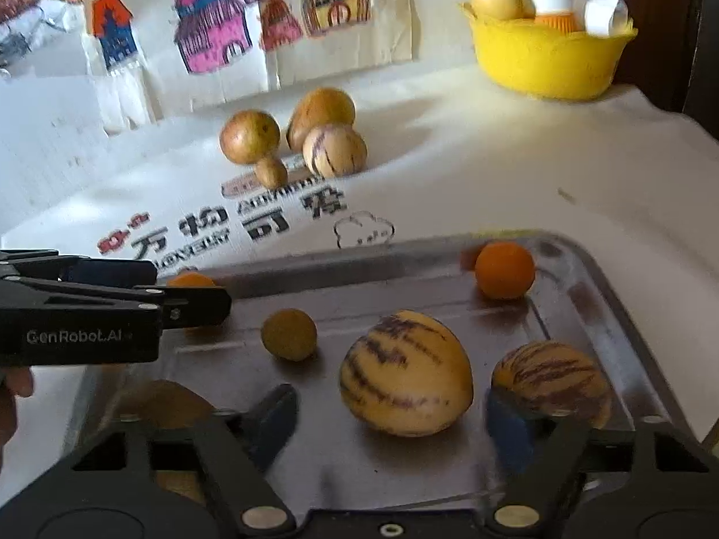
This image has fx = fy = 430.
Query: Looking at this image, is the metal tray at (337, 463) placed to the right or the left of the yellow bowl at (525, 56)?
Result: Left.
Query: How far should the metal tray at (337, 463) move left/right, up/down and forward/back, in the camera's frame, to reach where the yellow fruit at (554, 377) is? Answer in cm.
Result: 8.4 centimetres right, 4.6 centimetres up, 3.5 centimetres back.
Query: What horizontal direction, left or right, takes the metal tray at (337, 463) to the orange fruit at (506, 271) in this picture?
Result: Right.
